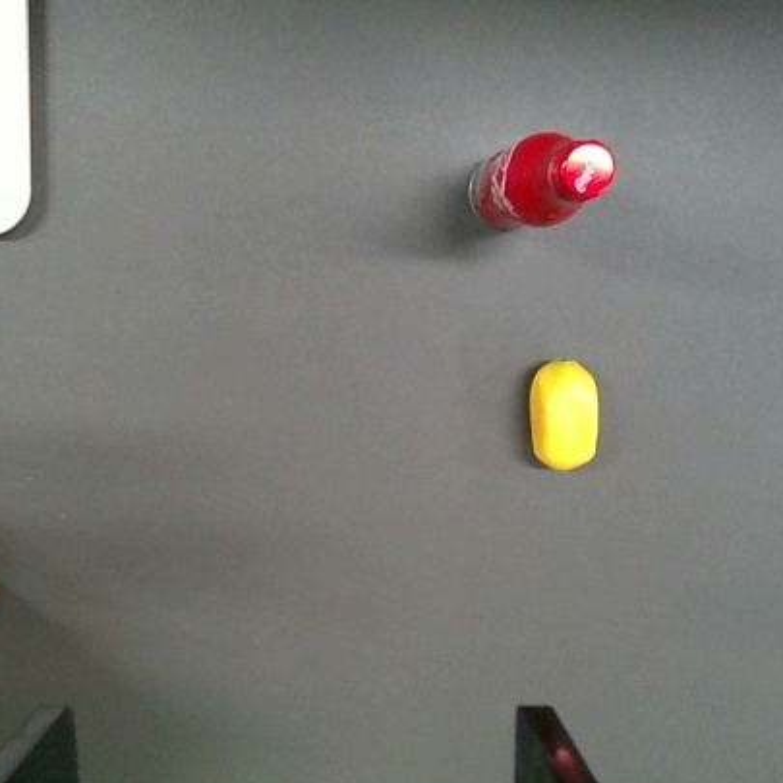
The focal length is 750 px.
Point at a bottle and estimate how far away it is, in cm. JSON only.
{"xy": [538, 182], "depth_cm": 38.3}
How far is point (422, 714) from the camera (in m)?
0.642
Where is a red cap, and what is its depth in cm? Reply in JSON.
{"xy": [584, 169], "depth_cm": 35.4}
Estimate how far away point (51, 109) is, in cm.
50.0
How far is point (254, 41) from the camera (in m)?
0.490
